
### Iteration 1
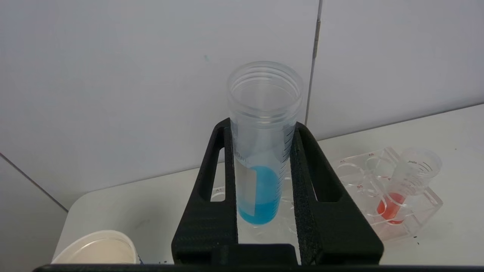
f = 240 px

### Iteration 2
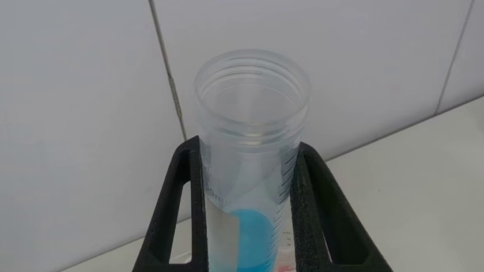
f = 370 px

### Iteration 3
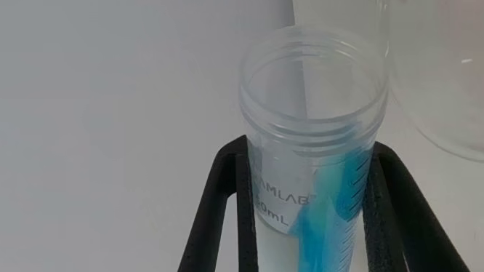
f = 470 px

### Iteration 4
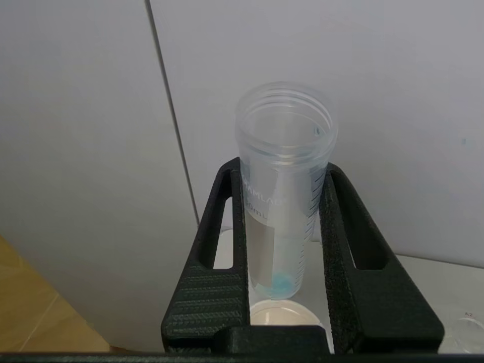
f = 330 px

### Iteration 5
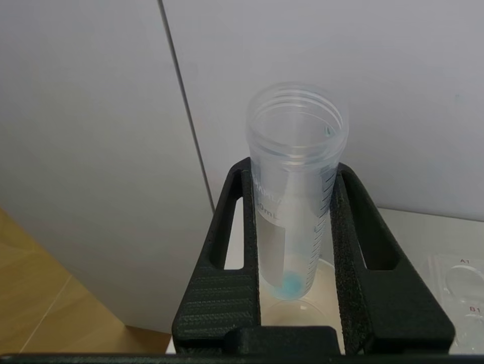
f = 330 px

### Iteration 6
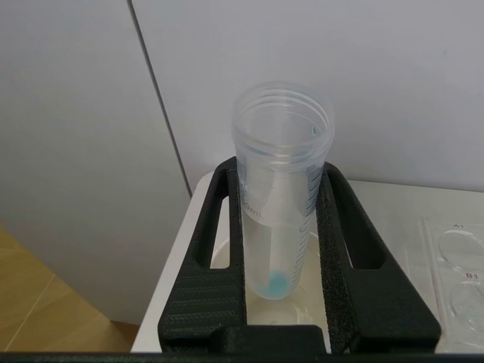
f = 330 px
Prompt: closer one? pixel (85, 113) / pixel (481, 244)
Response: pixel (481, 244)

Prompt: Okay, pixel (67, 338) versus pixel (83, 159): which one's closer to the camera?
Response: pixel (83, 159)

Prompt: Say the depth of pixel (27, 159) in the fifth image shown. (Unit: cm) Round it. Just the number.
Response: 50

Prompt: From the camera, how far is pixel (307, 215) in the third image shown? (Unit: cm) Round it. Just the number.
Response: 12

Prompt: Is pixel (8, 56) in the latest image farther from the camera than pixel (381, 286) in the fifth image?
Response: yes

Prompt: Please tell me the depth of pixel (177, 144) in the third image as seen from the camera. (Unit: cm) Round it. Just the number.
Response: 38

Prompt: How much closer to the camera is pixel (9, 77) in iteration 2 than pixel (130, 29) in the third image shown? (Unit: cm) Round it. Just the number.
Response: 7

